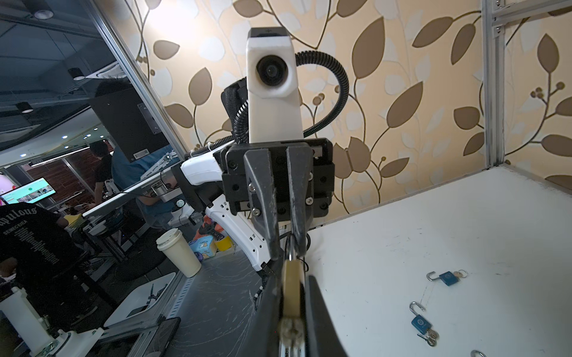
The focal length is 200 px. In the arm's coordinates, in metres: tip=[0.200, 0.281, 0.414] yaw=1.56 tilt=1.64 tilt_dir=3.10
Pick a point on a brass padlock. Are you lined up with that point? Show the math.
Brass padlock: pixel (292, 290)
Where the gripper would land if it went straight down: below the picture
Error right in the picture ~ 0.003 m
Error up in the picture ~ -0.009 m (as if seen from straight overhead; perspective puts the point's pixel above the landing spot)
Picture right, in the arm's axes = (cos(yaw), sin(yaw)) = (cos(1.56), sin(1.56)) = (0.011, 1.000)
Picture up, in the arm's axes = (-sin(yaw), cos(yaw)) = (-1.000, 0.011)
Move = error right * picture right + error up * picture up = 0.003 * (0.011, 1.000) + (-0.009) * (-1.000, 0.011) = (0.009, 0.003) m
Target = tip + move = (0.200, 0.281) + (0.009, 0.003) = (0.209, 0.284) m
Length of the move = sqrt(0.009**2 + 0.003**2) = 0.009 m
Lined up (within 0.02 m)? 0.009 < 0.02, so yes
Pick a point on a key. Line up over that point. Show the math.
Key: pixel (289, 332)
Where the gripper would land if it went straight down: below the picture
Error right in the picture ~ 0.004 m
Error up in the picture ~ -0.027 m (as if seen from straight overhead; perspective puts the point's pixel above the landing spot)
Picture right, in the arm's axes = (cos(yaw), sin(yaw)) = (cos(1.56), sin(1.56)) = (0.011, 1.000)
Picture up, in the arm's axes = (-sin(yaw), cos(yaw)) = (-1.000, 0.011)
Move = error right * picture right + error up * picture up = 0.004 * (0.011, 1.000) + (-0.027) * (-1.000, 0.011) = (0.027, 0.004) m
Target = tip + move = (0.200, 0.281) + (0.027, 0.004) = (0.227, 0.285) m
Length of the move = sqrt(0.027**2 + 0.004**2) = 0.027 m
Lined up before the move (within 0.02 m)? 0.027 >= 0.02, so no
